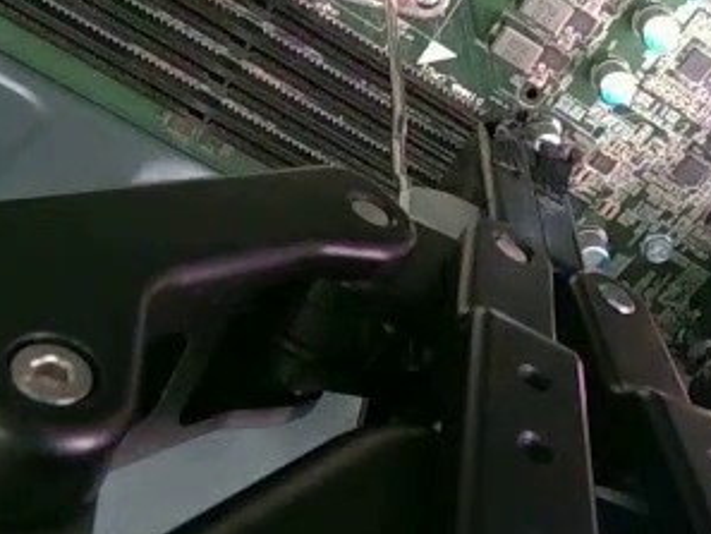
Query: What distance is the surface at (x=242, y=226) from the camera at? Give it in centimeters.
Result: 10.2 cm.
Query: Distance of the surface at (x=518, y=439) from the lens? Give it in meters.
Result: 0.085 m.
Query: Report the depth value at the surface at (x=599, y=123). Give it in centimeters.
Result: 21.4 cm.
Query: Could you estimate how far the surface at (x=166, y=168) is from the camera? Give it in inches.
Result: 8.8 in.
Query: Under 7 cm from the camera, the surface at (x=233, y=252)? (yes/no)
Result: No.
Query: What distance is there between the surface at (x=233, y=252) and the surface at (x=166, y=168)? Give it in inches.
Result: 5.2 in.
